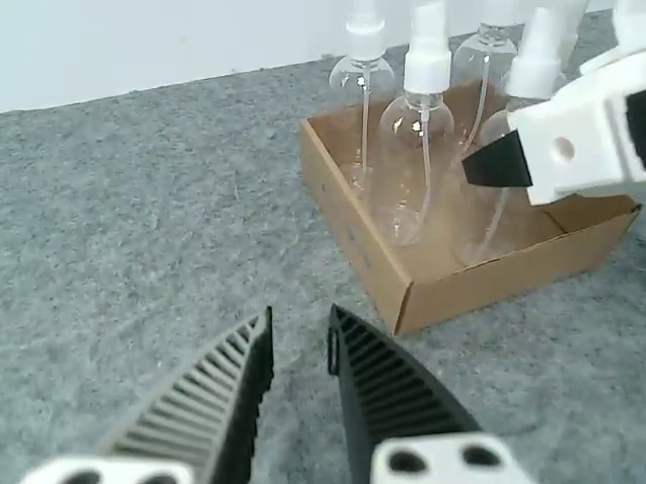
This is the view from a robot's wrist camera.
Prompt: Quick sanity check: the point at (200, 312) more than 0.1 meters out from the camera?
Response: Yep

Prompt: Which one is more distant from the lens: the point at (74, 375) or the point at (611, 104)?
Response: Probably the point at (74, 375).

Prompt: Could you estimate how far the box at (476, 284) is from the camera?
Response: Estimated at 0.246 meters.

